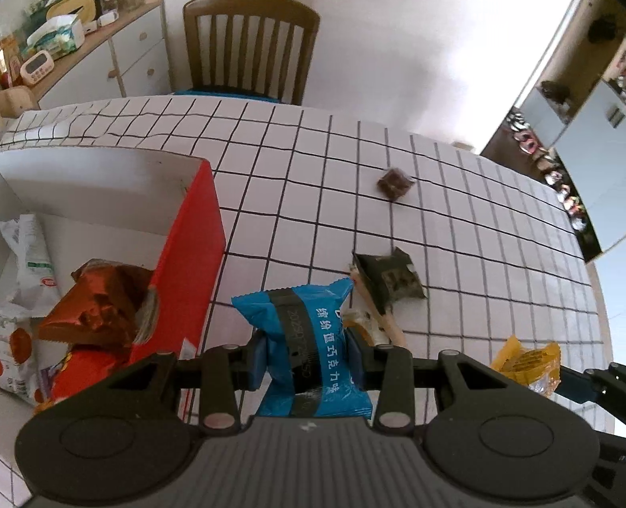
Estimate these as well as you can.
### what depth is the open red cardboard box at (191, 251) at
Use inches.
6.4 inches or so.

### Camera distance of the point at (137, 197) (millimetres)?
It's 199 millimetres away.

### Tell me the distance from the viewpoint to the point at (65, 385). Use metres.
0.120 metres, roughly.

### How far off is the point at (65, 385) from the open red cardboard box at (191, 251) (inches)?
Just about 4.7 inches.

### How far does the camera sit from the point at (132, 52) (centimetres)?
The depth is 55.8 centimetres.

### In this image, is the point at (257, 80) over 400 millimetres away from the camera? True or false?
True

